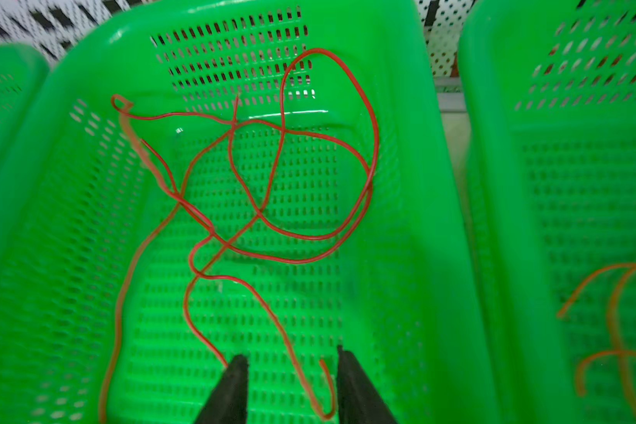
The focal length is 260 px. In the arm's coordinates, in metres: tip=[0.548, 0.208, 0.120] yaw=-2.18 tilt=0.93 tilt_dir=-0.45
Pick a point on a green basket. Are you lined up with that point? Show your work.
Green basket: at (558, 66)
Going straight down, the gripper lands at: (318, 368)
Gap right in the image ≈ 0.173 m
Gap up in the image ≈ 0.166 m
Image right, in the arm's axes = (cos(yaw), sin(yaw)) = (cos(-2.18), sin(-2.18)) = (-0.572, -0.820)
Image up, in the arm's axes = (-sin(yaw), cos(yaw)) = (0.820, -0.572)
Move = gap right * image right + gap up * image up = 0.173 * (-0.572, -0.820) + 0.166 * (0.820, -0.572) = (0.037, -0.237) m
Goal = tip + move = (0.548, 0.208) + (0.037, -0.237) = (0.585, -0.029) m
Distance to move = sqrt(0.037^2 + (-0.237)^2) = 0.240 m
Lined up (within 0.02 m)? 0.240 >= 0.02, so no
